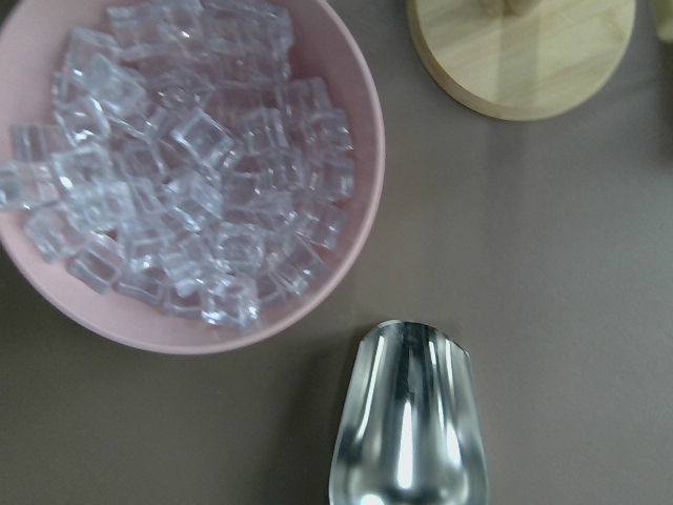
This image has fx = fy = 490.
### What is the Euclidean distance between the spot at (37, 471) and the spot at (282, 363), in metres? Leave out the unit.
0.183

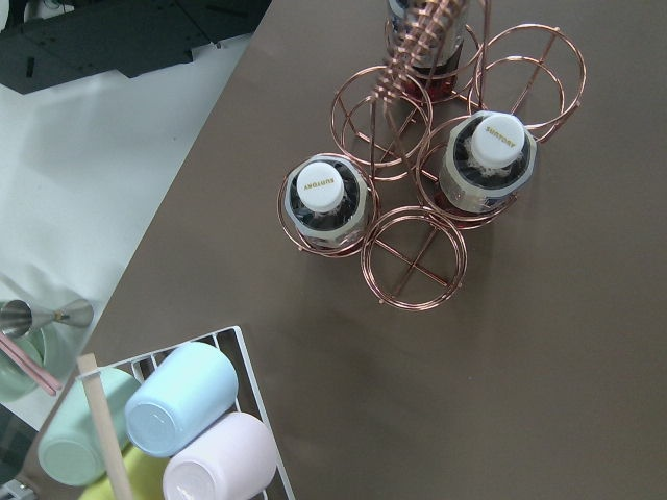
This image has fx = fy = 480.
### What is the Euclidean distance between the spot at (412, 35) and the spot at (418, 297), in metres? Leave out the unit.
0.307

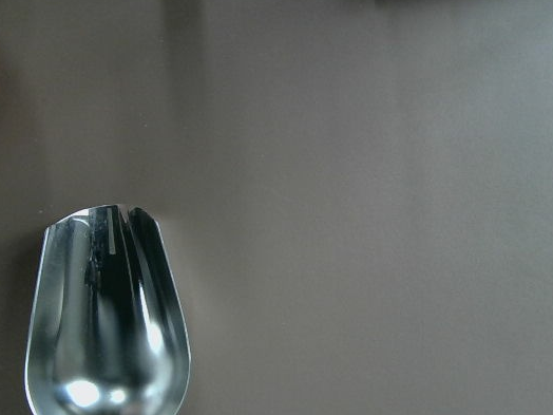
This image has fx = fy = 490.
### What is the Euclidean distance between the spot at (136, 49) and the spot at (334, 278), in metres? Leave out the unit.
0.201

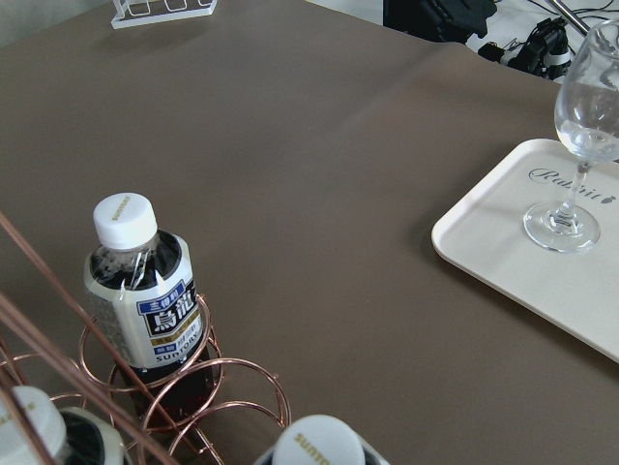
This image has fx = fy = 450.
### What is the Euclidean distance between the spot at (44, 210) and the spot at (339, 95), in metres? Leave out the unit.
0.440

